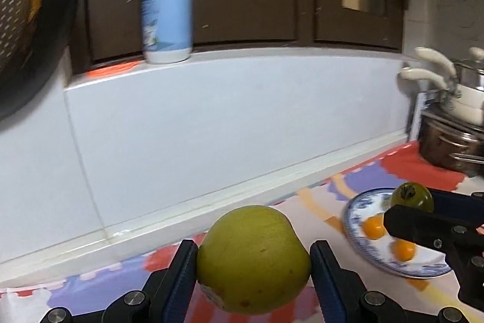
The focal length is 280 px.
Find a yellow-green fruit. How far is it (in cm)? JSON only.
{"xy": [253, 260], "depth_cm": 9.4}
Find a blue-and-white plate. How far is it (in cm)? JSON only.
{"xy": [429, 262], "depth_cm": 32.2}
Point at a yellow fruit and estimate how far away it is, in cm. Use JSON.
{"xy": [372, 226], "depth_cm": 37.8}
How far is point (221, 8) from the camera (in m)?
0.348
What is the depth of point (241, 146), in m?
0.392
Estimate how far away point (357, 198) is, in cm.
45.8
